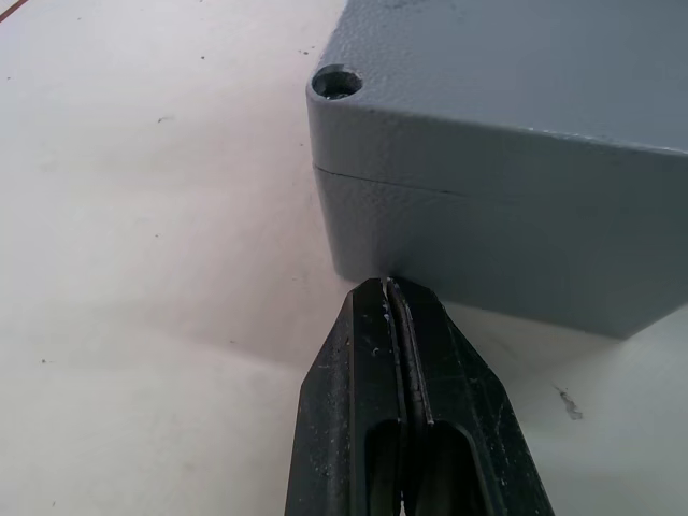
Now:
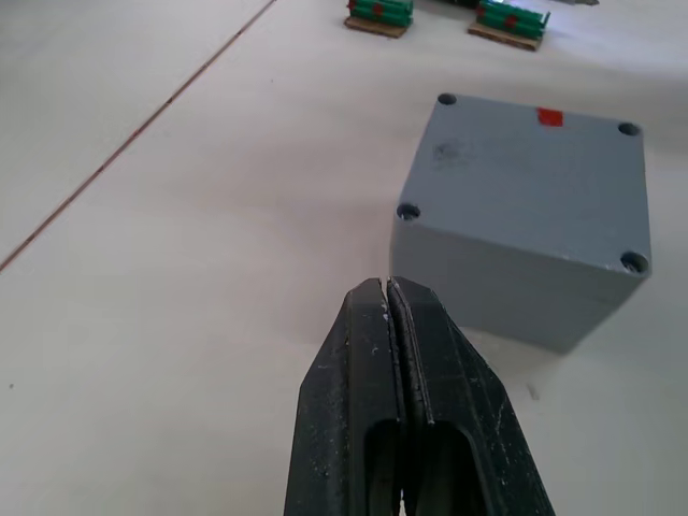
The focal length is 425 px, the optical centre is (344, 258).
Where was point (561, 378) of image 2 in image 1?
[618, 381]
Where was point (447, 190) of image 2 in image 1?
[414, 44]
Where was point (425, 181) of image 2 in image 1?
[371, 31]
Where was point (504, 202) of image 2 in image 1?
[527, 58]
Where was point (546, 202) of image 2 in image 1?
[611, 55]
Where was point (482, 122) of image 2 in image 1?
out of view
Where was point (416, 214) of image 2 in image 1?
[352, 91]
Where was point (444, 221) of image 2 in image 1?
[407, 96]
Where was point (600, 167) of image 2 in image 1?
out of view
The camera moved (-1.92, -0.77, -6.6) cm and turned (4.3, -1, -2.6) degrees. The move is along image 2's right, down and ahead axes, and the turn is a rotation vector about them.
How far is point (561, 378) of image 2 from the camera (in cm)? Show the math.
Match in image 1: (618, 381)
Lens distortion: small
Without the rotation = (618, 381) rotated by (-4.3, 1, 2.6) degrees = (629, 431)
Parallax in x = 629 - 561 = 68 px
Pixels from centre = 629 - 344 = 285 px
Depth = (focal length * move right - pixels from centre * move ahead) / parallax = (425 * (-1.92) - 285 * (-6.6)) / 68 = (-816 - (-1881)) / 68 = 1065 / 68 = 15.7 cm
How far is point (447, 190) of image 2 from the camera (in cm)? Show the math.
Match in image 1: (414, 44)
Lens distortion: small
Without the rotation = (414, 44) rotated by (-4.3, 1, 2.6) degrees = (428, 85)
Parallax in y = 85 - 190 = -105 px
Pixels from centre = 85 - 258 = -173 px
Depth = (focal length * move down - pixels from centre * move ahead) / parallax = (425 * (-0.77) - (-173) * (-6.6)) / (-105) = (-327.25 - 1141.8) / (-105) = -1469.05 / (-105) = 14.0 cm
